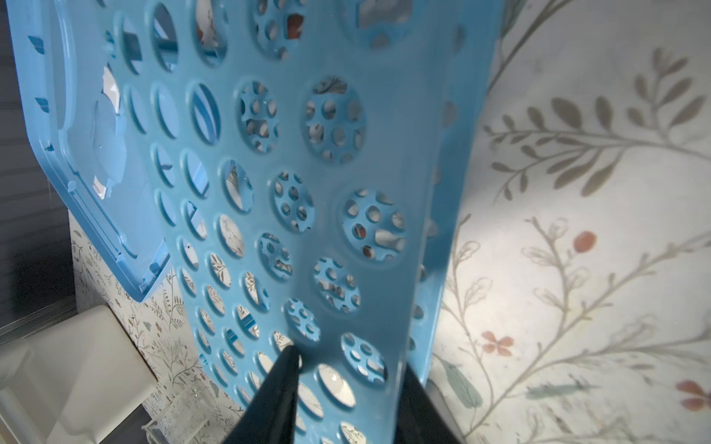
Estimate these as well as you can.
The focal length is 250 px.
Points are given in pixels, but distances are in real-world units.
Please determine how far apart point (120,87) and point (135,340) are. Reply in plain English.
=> Around 0.557 m, point to point.
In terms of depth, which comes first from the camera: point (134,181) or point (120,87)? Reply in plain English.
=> Pretty sure it's point (120,87).
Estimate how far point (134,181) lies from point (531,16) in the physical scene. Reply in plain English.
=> About 0.317 m, straight-line.
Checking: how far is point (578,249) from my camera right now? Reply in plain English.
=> The depth is 0.090 m.
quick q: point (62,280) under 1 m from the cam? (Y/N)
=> Y
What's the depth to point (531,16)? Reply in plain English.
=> 0.077 m, roughly.
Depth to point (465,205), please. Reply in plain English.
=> It's about 0.105 m away.
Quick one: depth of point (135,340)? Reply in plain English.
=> 0.472 m from the camera.
